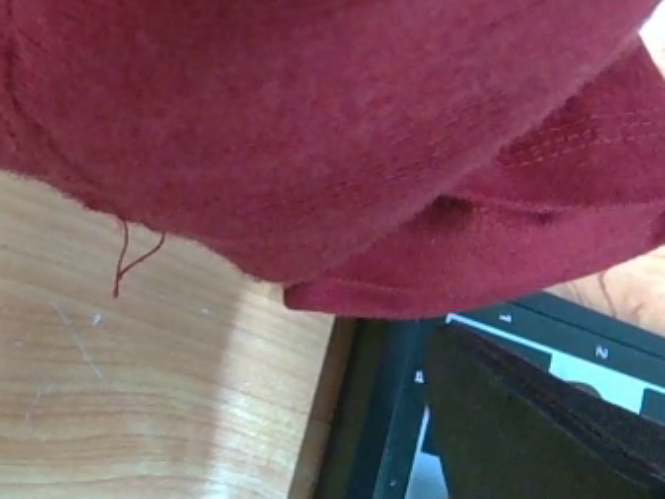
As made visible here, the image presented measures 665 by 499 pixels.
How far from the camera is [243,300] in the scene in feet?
0.647

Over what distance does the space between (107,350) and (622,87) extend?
0.424 feet

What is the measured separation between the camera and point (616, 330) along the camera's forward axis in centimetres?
23.3

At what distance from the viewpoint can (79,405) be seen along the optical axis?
177 millimetres

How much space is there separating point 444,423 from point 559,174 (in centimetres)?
7.1

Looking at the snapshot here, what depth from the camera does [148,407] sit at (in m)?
0.185

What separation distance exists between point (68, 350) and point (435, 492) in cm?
9.0

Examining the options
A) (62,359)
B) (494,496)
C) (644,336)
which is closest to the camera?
(494,496)

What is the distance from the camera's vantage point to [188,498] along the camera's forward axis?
0.189 m

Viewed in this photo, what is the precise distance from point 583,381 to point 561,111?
0.228 feet

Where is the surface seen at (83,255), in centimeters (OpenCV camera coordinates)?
(-5.4, 0.1, 17.9)

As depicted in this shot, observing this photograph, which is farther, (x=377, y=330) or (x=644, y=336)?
(x=644, y=336)

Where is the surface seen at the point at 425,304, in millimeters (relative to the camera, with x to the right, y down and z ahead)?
(19, 12, 190)

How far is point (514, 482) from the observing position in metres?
0.114

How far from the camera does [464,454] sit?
0.132m

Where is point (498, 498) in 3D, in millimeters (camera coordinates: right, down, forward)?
(21, 33, 119)

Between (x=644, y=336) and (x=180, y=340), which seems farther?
(x=644, y=336)

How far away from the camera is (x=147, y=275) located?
18.6 cm

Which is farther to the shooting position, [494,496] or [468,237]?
[468,237]

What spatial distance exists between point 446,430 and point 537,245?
0.062 meters

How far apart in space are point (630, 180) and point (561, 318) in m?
0.046

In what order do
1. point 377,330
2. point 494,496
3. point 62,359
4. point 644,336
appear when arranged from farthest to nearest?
point 644,336 > point 377,330 > point 62,359 > point 494,496

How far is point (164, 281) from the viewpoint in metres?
0.188
